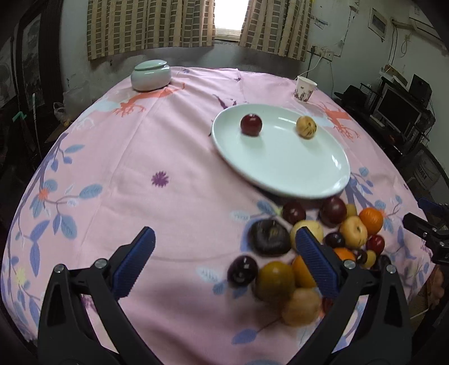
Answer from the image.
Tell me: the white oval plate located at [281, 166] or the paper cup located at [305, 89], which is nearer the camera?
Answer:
The white oval plate, it seems.
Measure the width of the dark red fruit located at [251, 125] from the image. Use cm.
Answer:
About 3.9 centimeters, judging by the image.
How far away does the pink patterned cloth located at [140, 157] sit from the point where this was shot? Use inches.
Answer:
Roughly 9.8 inches.
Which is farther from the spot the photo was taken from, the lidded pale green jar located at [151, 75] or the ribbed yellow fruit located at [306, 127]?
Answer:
The lidded pale green jar is farther.
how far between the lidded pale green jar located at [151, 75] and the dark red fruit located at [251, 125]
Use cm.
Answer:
~36.3 centimeters
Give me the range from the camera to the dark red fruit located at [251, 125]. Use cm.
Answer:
Around 29.0 centimeters.
